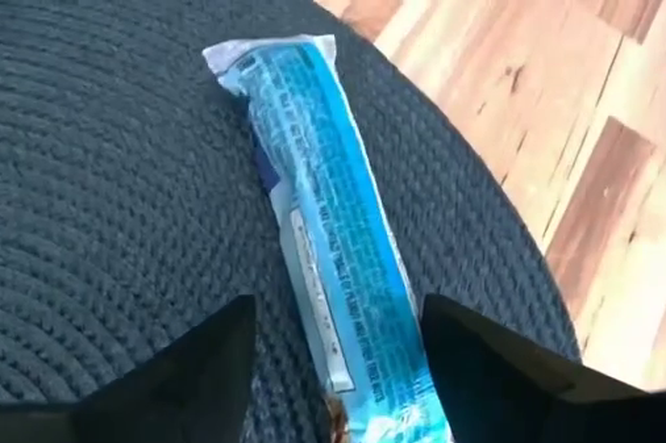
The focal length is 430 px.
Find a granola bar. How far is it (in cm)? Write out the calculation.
Location: (331, 303)
Endpoints: (289, 272), (393, 240)
Size in pixels = √((393 - 289)² + (272 - 240)²) = 109 px
Real size ≈ 2.5 cm
Distance from the camera = focal length · real size / size in pixels = 430 · 2.5 / 109 = 9.9 cm
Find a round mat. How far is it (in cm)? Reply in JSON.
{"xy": [44, 237], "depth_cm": 11.3}
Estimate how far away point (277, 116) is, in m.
0.10
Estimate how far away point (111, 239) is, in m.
0.12
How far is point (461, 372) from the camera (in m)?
0.08
